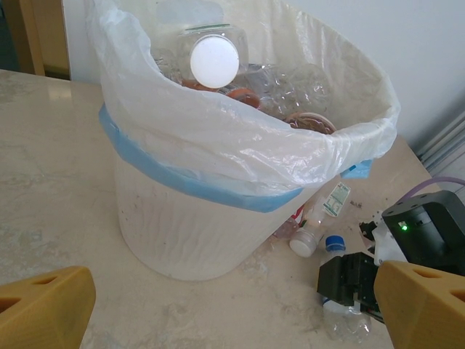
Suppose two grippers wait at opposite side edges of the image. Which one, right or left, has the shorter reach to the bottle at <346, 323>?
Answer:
right
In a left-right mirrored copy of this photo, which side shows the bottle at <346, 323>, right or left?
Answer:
left
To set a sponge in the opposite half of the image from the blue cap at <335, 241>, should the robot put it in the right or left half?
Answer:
left
